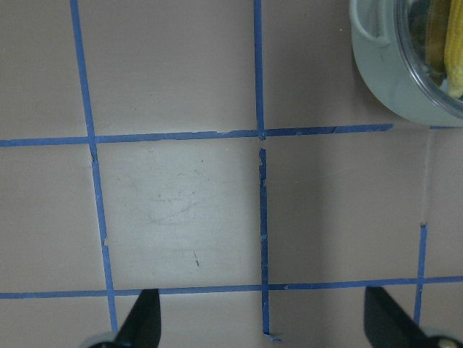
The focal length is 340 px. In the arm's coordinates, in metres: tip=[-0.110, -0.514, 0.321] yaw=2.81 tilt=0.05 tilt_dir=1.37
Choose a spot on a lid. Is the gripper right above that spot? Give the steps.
Lid: at (427, 23)
Spot straight below the gripper: (242, 179)
Gap right in the picture: about 0.218 m
Gap up in the picture: about 0.190 m
Picture right, in the arm's axes = (cos(yaw), sin(yaw)) = (cos(2.81), sin(2.81)) = (-0.946, 0.326)
Picture up, in the arm's axes = (-sin(yaw), cos(yaw)) = (-0.326, -0.946)
Move = gap right * picture right + gap up * picture up = 0.218 * (-0.946, 0.326) + 0.190 * (-0.326, -0.946) = (-0.268, -0.109) m
Target = tip + move = (-0.110, -0.514) + (-0.268, -0.109) = (-0.378, -0.623) m
Distance to move = sqrt((-0.268)^2 + (-0.109)^2) = 0.289 m
Lined up (within 0.02 m)? 0.289 >= 0.02, so no
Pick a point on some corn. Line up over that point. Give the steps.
Corn: at (449, 57)
Spot straight below the gripper: (242, 179)
Gap right in the picture: about 0.239 m
Gap up in the picture: about 0.149 m
Picture right, in the arm's axes = (cos(yaw), sin(yaw)) = (cos(2.81), sin(2.81)) = (-0.946, 0.326)
Picture up, in the arm's axes = (-sin(yaw), cos(yaw)) = (-0.326, -0.946)
Move = gap right * picture right + gap up * picture up = 0.239 * (-0.946, 0.326) + 0.149 * (-0.326, -0.946) = (-0.275, -0.063) m
Target = tip + move = (-0.110, -0.514) + (-0.275, -0.063) = (-0.385, -0.577) m
Distance to move = sqrt((-0.275)^2 + (-0.063)^2) = 0.282 m
Already lined up (within 0.02 m)? 0.282 >= 0.02, so no
